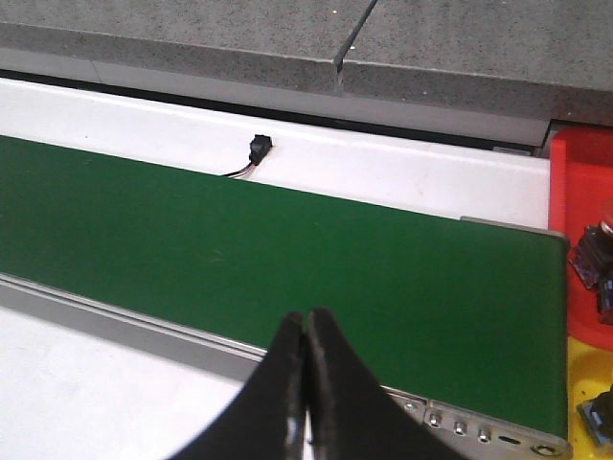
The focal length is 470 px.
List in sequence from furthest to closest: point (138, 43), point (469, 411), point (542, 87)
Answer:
point (138, 43) → point (542, 87) → point (469, 411)

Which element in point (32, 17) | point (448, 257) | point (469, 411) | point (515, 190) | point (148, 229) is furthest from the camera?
point (32, 17)

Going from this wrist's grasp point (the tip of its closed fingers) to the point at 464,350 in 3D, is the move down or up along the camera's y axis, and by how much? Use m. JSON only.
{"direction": "down", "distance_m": 0.052}

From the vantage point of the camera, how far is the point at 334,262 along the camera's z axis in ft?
1.178

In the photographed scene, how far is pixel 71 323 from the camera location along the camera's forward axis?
42.8 cm

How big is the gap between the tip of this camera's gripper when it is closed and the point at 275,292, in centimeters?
23.1

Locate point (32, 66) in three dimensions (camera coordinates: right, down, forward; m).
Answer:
(-0.404, -0.227, 0.709)

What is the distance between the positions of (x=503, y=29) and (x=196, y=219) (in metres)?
0.388

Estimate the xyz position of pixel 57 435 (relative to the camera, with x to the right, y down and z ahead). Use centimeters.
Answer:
(-18.6, 16.4, 36.0)

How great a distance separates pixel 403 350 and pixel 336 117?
0.342 metres

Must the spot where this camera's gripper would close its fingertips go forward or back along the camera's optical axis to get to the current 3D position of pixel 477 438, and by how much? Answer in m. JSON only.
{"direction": "forward", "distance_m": 0.160}

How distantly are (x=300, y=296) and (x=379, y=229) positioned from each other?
0.087 m

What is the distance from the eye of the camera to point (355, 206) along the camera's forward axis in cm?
39.4

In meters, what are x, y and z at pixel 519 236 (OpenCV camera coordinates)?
(0.163, 0.013, 0.359)

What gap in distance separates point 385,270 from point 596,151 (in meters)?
0.292

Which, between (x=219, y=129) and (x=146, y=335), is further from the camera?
(x=219, y=129)

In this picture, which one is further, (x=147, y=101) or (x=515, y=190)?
(x=147, y=101)

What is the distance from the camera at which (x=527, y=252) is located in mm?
349

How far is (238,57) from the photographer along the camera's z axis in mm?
543

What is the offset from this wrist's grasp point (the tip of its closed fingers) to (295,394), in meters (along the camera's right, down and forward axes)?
(-0.004, -0.003, -0.038)

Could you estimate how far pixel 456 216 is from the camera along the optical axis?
468 millimetres

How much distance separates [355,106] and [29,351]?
1.349ft

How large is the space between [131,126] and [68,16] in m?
0.173

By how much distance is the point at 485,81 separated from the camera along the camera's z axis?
46.1 centimetres

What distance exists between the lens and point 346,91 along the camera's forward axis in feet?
1.727

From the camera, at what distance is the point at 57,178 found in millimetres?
457

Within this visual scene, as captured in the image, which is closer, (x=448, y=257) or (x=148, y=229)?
(x=448, y=257)
